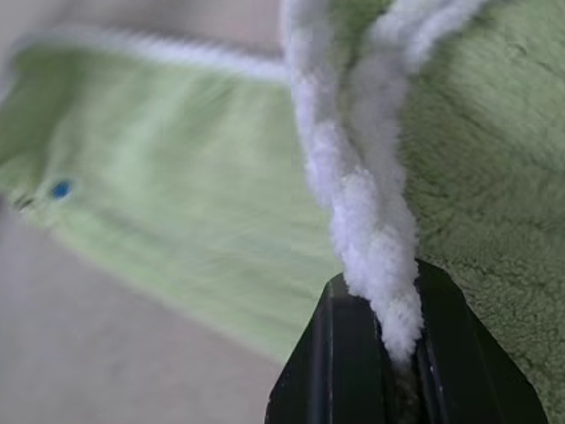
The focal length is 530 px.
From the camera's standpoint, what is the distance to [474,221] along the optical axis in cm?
9.5

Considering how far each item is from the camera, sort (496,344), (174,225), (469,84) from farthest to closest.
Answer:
(174,225), (469,84), (496,344)

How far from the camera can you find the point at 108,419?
0.242 m

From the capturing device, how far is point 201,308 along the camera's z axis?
0.215m

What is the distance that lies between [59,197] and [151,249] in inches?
2.25

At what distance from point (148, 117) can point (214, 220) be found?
0.064 meters

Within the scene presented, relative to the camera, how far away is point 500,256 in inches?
3.64

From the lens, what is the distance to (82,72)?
26.7cm

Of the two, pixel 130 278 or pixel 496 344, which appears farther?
pixel 130 278

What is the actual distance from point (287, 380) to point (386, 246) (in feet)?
0.073

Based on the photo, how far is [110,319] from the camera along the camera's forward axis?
0.259m

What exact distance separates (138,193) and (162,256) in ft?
0.102

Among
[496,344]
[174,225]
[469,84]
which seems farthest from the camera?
[174,225]

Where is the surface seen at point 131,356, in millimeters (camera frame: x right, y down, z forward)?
(-68, 66, 244)

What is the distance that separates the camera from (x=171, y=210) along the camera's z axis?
0.226 metres

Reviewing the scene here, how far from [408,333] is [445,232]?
0.113 ft

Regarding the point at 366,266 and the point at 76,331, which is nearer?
the point at 366,266

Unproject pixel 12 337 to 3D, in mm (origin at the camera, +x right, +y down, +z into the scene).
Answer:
(-148, 69, 300)

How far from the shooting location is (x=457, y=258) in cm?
9.4

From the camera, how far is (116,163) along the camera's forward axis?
0.806 feet

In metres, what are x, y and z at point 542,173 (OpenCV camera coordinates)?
(0.046, -0.007, 0.090)

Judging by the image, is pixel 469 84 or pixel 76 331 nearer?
pixel 469 84
